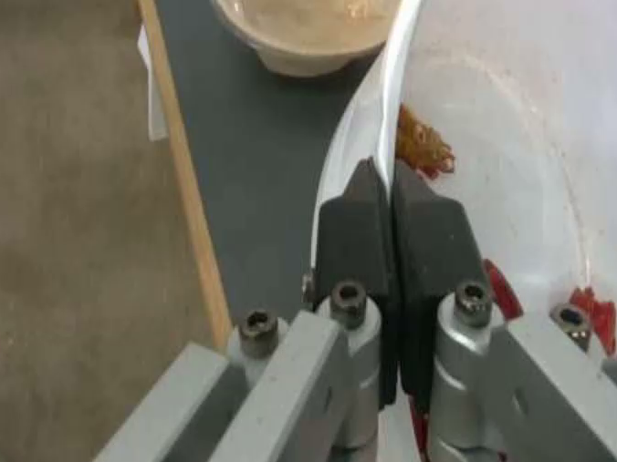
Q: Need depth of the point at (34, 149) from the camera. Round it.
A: 1.24 m
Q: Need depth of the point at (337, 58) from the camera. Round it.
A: 0.43 m
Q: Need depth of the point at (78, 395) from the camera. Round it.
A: 1.08 m
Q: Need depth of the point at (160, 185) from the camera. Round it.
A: 1.28 m
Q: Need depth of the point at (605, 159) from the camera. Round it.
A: 0.22 m
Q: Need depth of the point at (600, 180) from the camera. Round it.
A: 0.22 m
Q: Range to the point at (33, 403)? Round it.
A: 1.06 m
